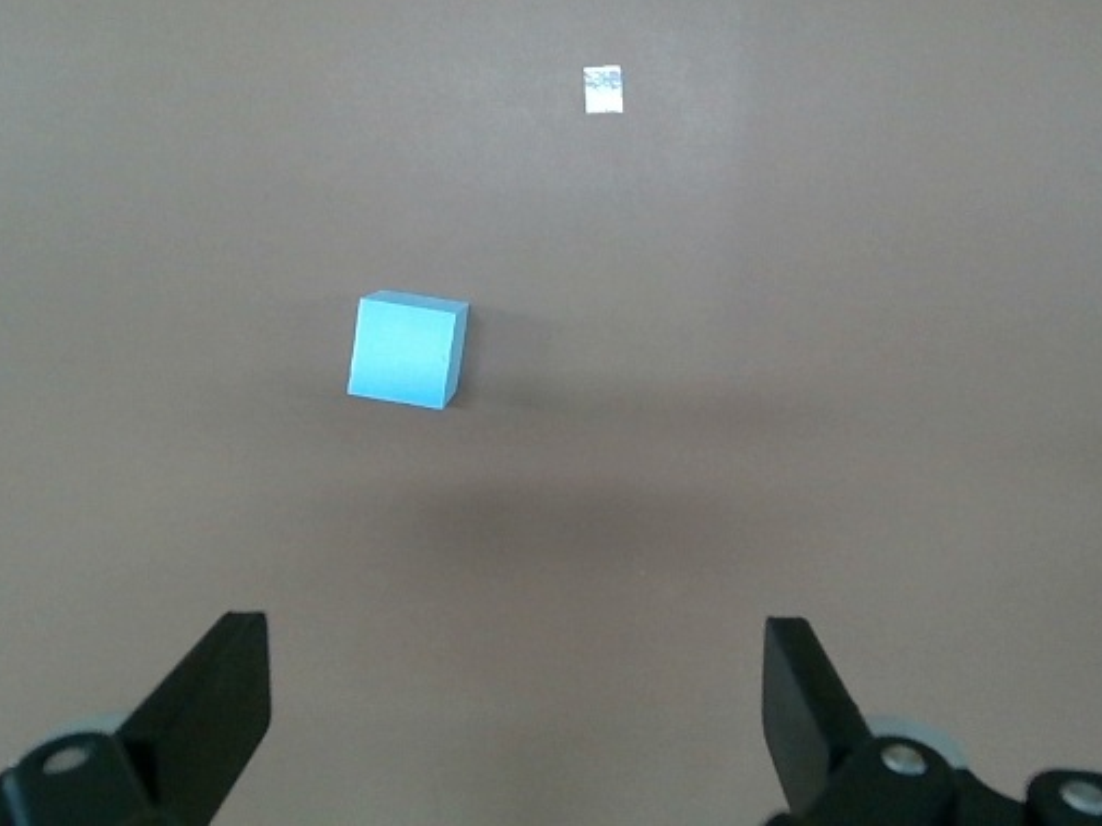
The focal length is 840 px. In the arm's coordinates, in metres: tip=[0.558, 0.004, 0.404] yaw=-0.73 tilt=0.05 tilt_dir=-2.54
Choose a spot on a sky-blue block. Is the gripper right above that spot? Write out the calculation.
Sky-blue block: pixel (408, 337)
Spot straight below the gripper: (565, 323)
Offset right in the picture ≈ -0.095 m
Offset up in the picture ≈ 0.001 m
Picture right, in the arm's axes = (cos(yaw), sin(yaw)) = (cos(-0.73), sin(-0.73)) = (0.745, -0.667)
Picture up, in the arm's axes = (-sin(yaw), cos(yaw)) = (0.667, 0.745)
Move = offset right × picture right + offset up × picture up = -0.095 × (0.745, -0.667) + 0.001 × (0.667, 0.745) = (-0.070, 0.064) m
Goal = tip + move = (0.558, 0.004) + (-0.070, 0.064) = (0.488, 0.068) m
Distance to move = √((-0.070)² + 0.064²) = 0.095 m
Lined up (within 0.02 m)? 0.095 ≥ 0.02, so no
